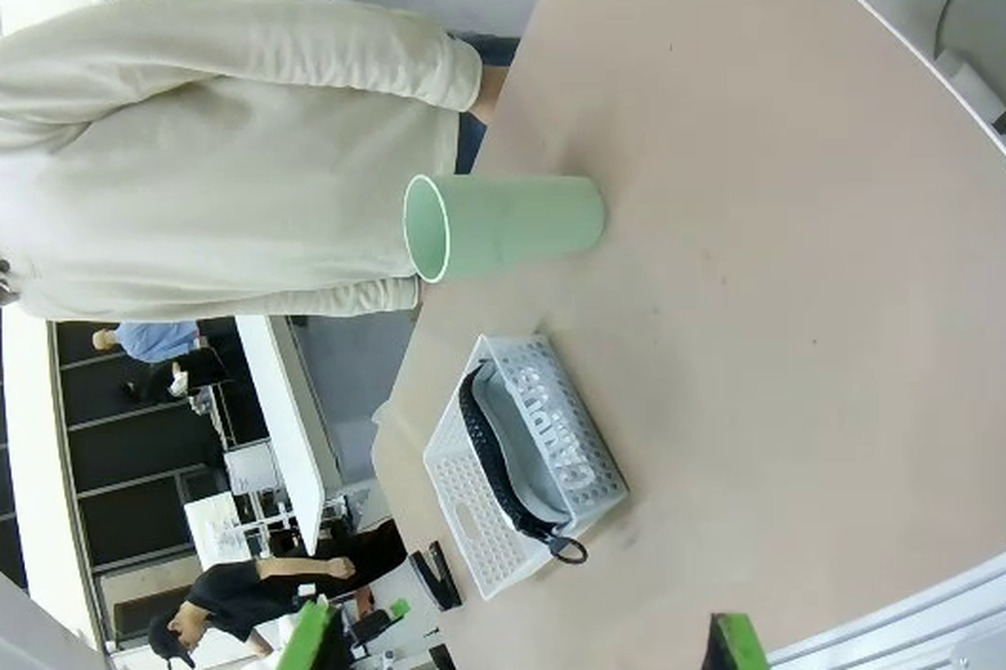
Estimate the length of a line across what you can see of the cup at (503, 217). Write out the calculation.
True size ~ 6.8 cm
Edges: (503, 177), (503, 266)
Size in the image = 266 - 177 = 89 px
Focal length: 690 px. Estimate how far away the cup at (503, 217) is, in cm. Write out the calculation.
Distance = focal length * true size / size in the image = 690 * 6.8 / 89 = 52.7 cm
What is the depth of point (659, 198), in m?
0.493
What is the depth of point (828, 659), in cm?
53.1
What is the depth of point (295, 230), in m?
0.744
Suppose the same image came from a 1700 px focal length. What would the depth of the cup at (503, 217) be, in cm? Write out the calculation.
Distance = focal length * true size / size in the image = 1700 * 6.8 / 89 = 129.9 cm
